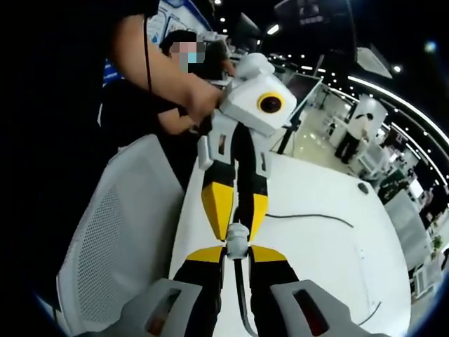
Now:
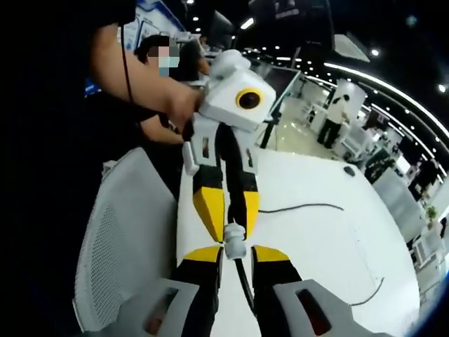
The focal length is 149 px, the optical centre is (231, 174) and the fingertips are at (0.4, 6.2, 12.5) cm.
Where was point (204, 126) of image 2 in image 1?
[223, 123]
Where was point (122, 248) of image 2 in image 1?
[120, 231]
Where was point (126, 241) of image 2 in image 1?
[125, 225]
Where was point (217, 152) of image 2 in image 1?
[232, 150]
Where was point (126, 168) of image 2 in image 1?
[136, 153]
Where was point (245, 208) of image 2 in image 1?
[252, 210]
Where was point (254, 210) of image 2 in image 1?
[261, 213]
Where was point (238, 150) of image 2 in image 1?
[253, 152]
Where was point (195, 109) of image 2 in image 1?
[215, 106]
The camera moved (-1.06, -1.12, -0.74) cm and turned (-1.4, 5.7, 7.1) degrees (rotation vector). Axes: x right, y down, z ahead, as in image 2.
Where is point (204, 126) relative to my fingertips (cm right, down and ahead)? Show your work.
Same point in image 1: (223, 123)
Lens distortion: small
Corrected for the turn = (223, 123) rotated by (1.4, -5.7, -7.1) degrees = (201, 121)
Shift in y = 121 - 126 = -5 px, too small to triangulate
Estimated depth ≈ 14.8 cm
Right of the camera ≈ -2.8 cm
Down from the camera ≈ -5.1 cm
Offset = (right, down, depth) - fingertips = (-2.8, -5.1, 14.8) - (0.4, 6.2, 12.5) = (-3.2, -11.3, 2.3) cm
Between the fingers? no
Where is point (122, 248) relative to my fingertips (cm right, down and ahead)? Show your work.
Same point in image 1: (120, 231)
Lens distortion: too large to triangulate
Estimated depth ≈ 18.7 cm
Right of the camera ≈ -19.3 cm
Down from the camera ≈ 13.1 cm
Offset = (right, down, depth) - fingertips = (-19.3, 13.1, 18.7) - (0.4, 6.2, 12.5) = (-19.7, 6.9, 6.2) cm
Between the fingers? no
